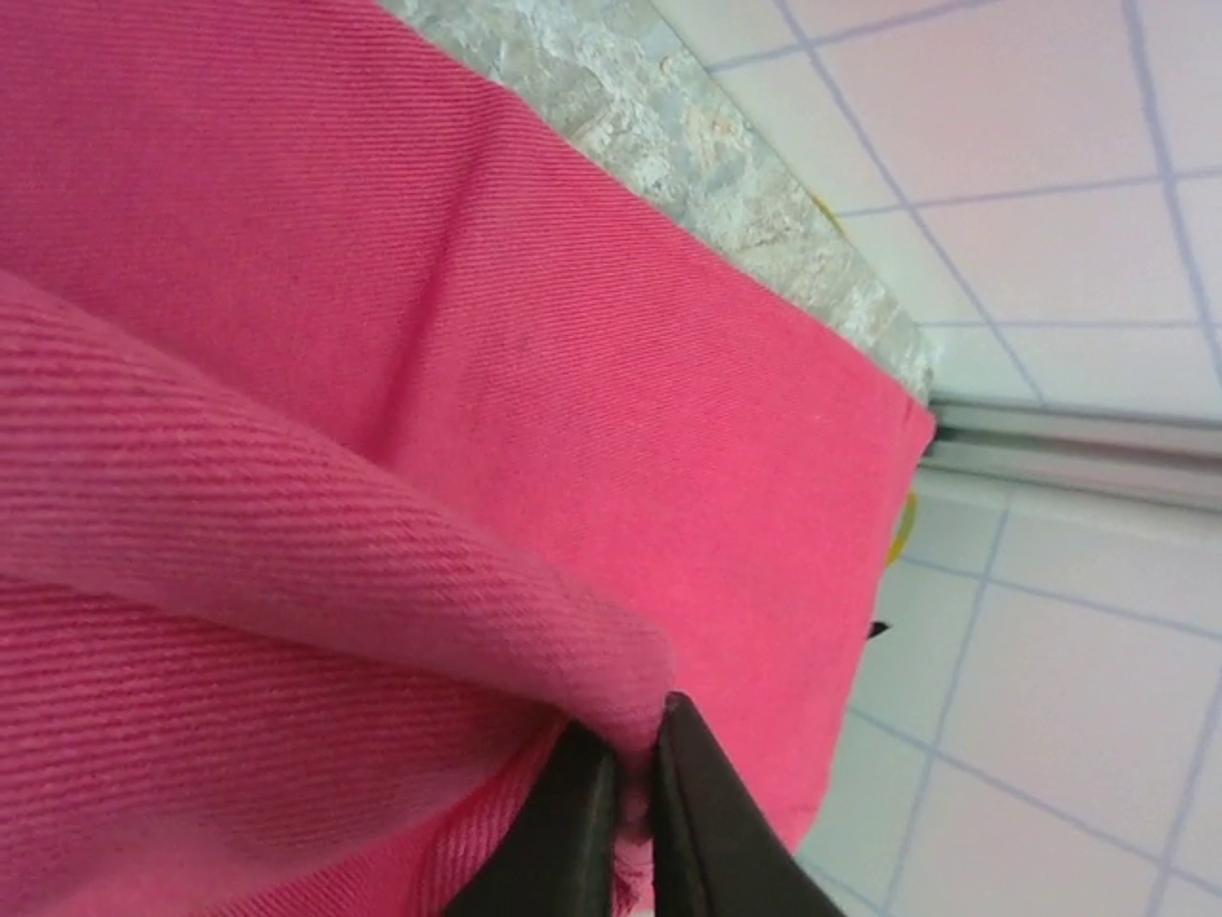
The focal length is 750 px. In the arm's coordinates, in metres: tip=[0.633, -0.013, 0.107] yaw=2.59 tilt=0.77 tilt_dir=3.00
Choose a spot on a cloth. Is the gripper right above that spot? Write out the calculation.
Cloth: at (382, 287)
Where the gripper would land: (342, 566)
Gap right in the image ≈ 0.012 m
Gap up in the image ≈ 0.060 m
Image right, in the arm's axes = (cos(yaw), sin(yaw)) = (cos(2.59), sin(2.59)) = (-0.852, 0.524)
Image up, in the arm's axes = (-sin(yaw), cos(yaw)) = (-0.524, -0.852)
Move = gap right × image right + gap up × image up = 0.012 × (-0.852, 0.524) + 0.060 × (-0.524, -0.852) = (-0.042, -0.045) m
Target = tip + move = (0.633, -0.013) + (-0.042, -0.045) = (0.591, -0.058) m
Distance to move = √((-0.042)² + (-0.045)²) = 0.062 m
Lined up (within 0.02 m)? 0.062 ≥ 0.02, so no
